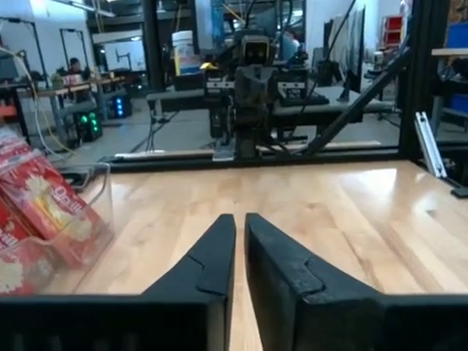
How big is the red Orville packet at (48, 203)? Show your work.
Real span ≈ 16.2 cm
Edges: (9, 161), (92, 251)
Span in pixels = √((92 − 9)² + (251 − 161)²) = 122 px
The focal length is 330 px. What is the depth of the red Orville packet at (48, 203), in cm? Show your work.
Distance from the camera = focal length × real span / span in pixels = 330 × 16.2 / 122 = 43.8 cm
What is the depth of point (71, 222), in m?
0.446
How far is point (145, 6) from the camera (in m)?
1.105
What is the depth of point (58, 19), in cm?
504.4
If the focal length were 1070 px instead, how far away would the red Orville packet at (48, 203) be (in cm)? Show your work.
Distance from the camera = focal length × real span / span in pixels = 1070 × 16.2 / 122 = 142.1 cm
